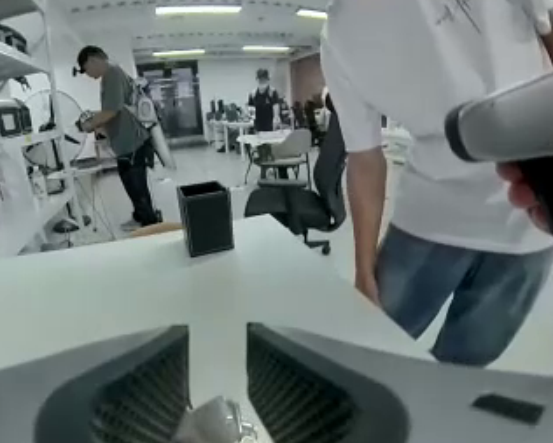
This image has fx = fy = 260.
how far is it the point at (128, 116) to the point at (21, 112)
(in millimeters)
approx 755mm
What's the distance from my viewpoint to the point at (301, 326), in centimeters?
Roughly 33.6cm from the viewpoint.
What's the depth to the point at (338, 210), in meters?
Its depth is about 1.496m.
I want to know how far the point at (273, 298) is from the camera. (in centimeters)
Approximately 38.1cm.
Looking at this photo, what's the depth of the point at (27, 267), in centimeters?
It's about 38.3cm away.
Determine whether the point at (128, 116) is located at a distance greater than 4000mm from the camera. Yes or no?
No.
